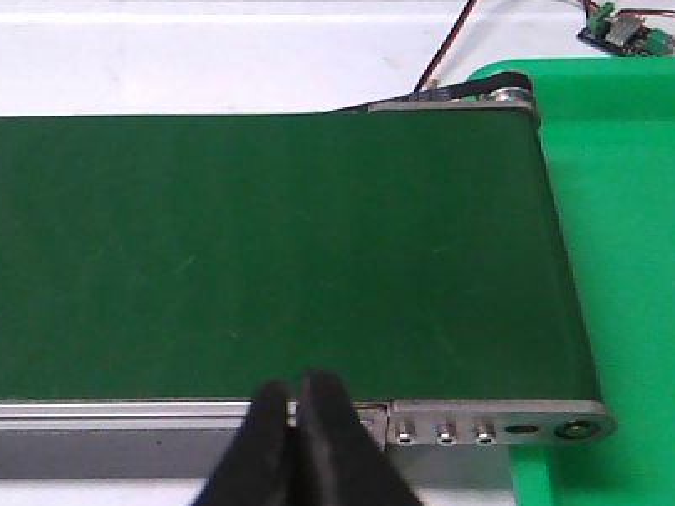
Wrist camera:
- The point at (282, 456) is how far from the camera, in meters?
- 0.090 m.
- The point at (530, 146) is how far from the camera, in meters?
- 0.375 m.
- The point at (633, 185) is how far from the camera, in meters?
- 0.446 m.
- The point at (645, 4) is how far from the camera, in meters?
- 0.543 m.
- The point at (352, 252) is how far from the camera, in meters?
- 0.339 m.
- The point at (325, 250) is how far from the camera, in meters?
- 0.339 m.
